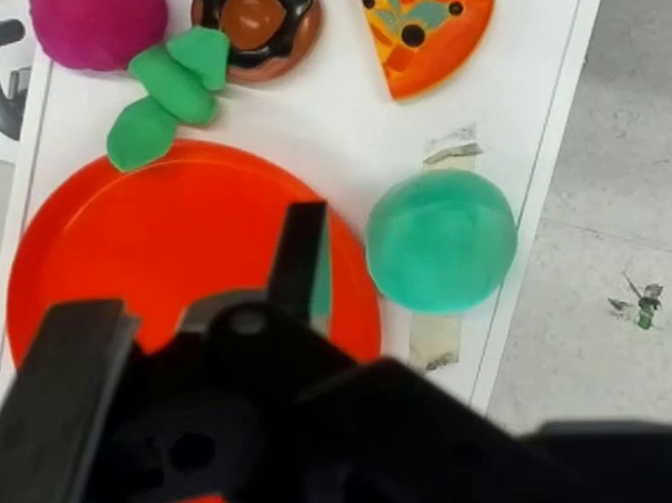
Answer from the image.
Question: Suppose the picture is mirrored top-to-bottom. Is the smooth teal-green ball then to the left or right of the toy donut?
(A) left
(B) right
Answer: B

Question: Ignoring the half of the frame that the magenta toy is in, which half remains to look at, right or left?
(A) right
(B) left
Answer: A

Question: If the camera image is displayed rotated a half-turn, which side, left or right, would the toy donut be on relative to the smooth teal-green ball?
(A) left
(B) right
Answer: B

